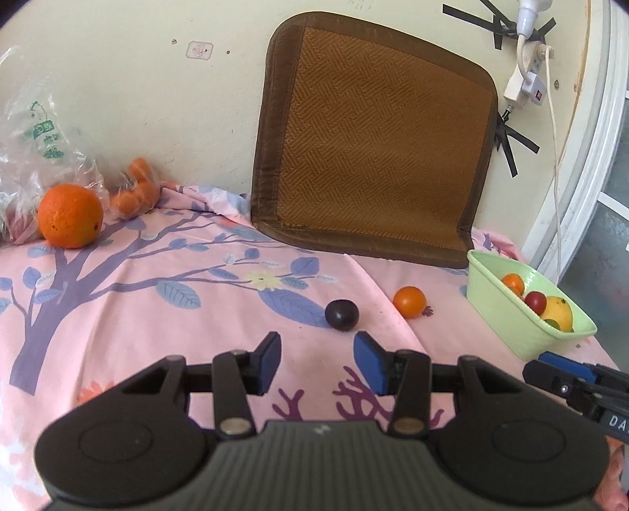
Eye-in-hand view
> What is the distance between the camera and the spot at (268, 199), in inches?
15.5 inches
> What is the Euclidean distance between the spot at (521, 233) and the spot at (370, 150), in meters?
0.457 meters
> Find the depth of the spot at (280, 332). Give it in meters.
0.204 meters
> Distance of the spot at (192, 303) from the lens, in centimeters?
20.1 centimeters
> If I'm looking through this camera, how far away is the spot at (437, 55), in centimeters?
32.0 centimeters
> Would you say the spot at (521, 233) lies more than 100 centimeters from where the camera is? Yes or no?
No
